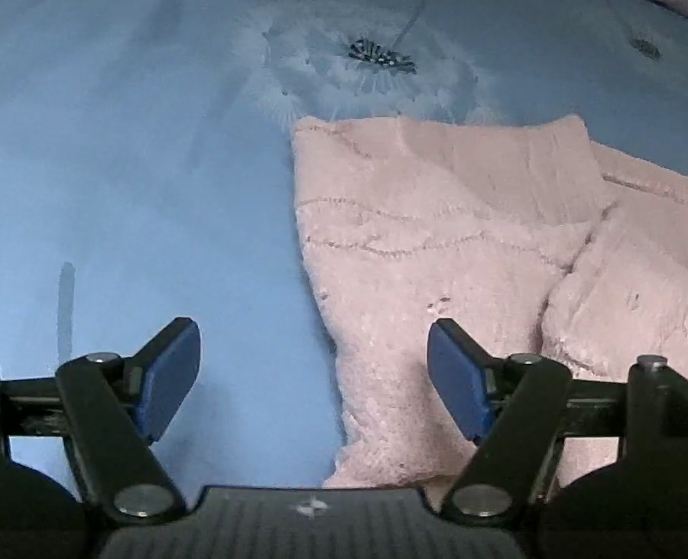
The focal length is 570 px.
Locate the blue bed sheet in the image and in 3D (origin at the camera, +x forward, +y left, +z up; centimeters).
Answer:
(10, 99), at (25.5, 17.7, 9.0)

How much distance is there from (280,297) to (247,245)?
0.095 feet

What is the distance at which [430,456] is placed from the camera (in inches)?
6.70

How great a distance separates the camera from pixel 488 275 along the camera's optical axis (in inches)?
8.33

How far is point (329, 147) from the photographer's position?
0.843 ft

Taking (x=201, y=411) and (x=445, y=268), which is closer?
(x=201, y=411)

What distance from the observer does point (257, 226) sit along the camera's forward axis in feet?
0.805

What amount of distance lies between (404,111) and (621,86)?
0.233m

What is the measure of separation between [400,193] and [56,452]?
6.58 inches

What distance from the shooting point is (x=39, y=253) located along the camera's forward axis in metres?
0.211

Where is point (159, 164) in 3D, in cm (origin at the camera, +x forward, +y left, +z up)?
(25.3, 8.6, 5.3)

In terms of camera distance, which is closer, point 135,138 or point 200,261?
point 200,261

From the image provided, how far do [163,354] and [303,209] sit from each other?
12.9 centimetres

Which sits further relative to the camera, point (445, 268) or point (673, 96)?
point (673, 96)

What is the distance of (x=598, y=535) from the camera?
5.6 centimetres

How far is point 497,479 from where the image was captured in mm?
71

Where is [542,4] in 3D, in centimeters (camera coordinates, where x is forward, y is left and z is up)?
(48.8, -19.8, 26.1)

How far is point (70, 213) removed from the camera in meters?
0.226

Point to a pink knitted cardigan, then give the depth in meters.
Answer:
[468,236], 0.221 meters
